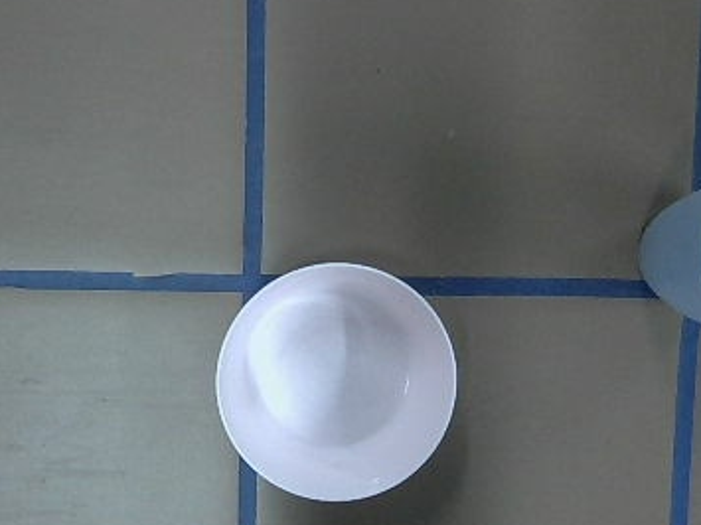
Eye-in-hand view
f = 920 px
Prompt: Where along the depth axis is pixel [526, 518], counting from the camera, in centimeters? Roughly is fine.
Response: About 51cm.

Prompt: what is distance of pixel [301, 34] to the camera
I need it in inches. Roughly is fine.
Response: About 19in.

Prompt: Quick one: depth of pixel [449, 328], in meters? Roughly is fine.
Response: About 0.50m.

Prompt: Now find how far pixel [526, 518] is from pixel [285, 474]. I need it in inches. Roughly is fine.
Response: About 6in.

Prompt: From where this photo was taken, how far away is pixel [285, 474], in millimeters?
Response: About 463mm.

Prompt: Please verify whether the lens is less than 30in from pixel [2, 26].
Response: Yes.

